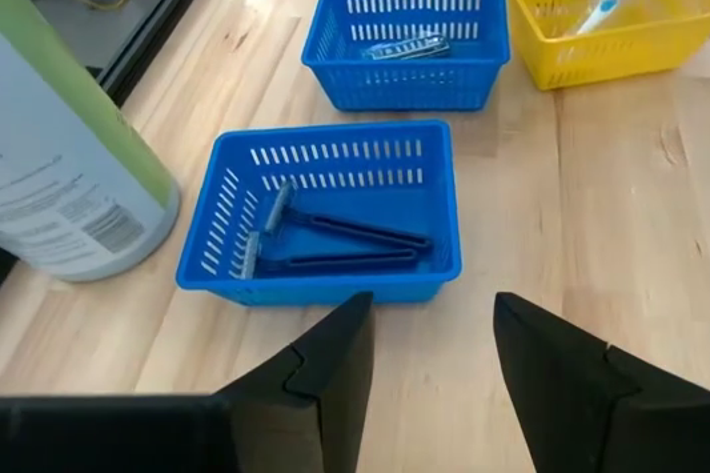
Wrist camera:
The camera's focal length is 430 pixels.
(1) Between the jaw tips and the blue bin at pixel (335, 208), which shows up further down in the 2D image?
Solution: the jaw tips
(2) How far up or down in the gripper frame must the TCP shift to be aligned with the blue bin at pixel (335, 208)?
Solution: 3.0 centimetres down
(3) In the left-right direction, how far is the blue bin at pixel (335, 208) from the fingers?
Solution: 5.6 centimetres left
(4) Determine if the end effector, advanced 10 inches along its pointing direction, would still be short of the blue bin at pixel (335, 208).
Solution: no
